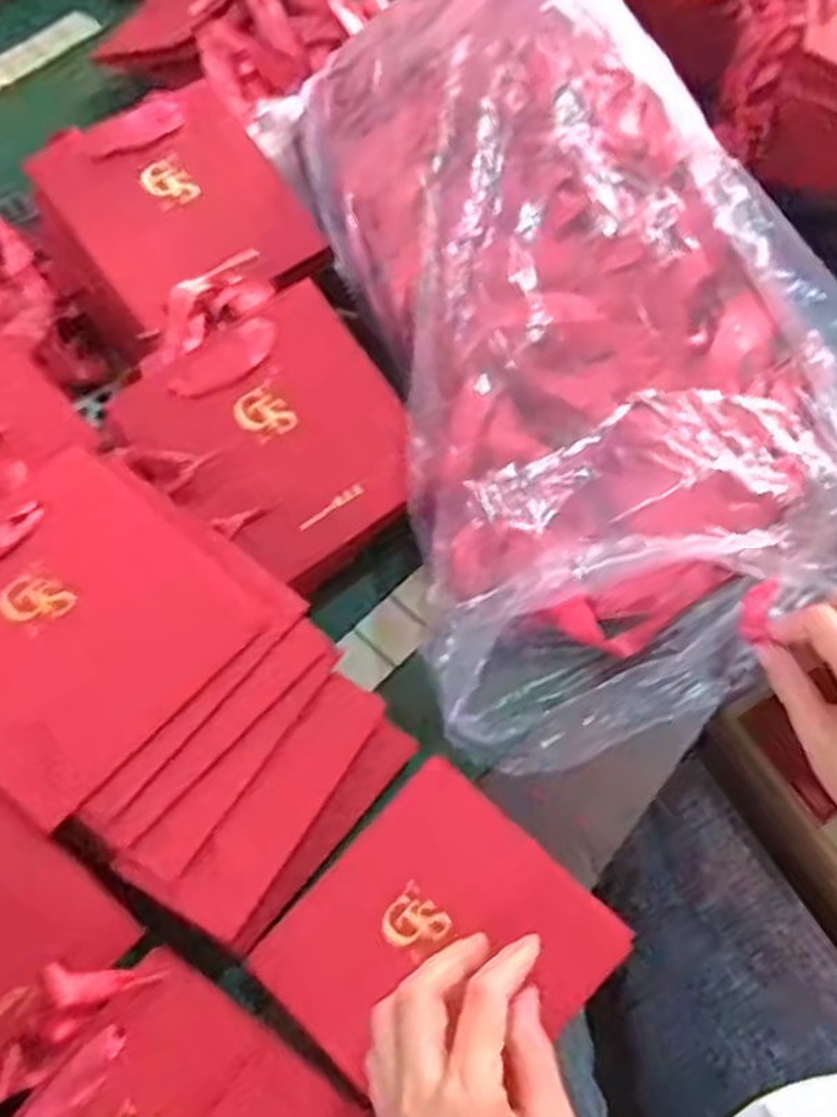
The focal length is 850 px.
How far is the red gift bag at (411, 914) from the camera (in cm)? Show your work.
Opposite edges: (540, 844), (336, 1067)
True size ≈ 15.3 cm
Size in pixels = √((540 - 336)² + (1067 - 844)²) = 302 px
Distance from the camera = focal length × true size / size in pixels = 850 × 15.3 / 302 = 43.1 cm
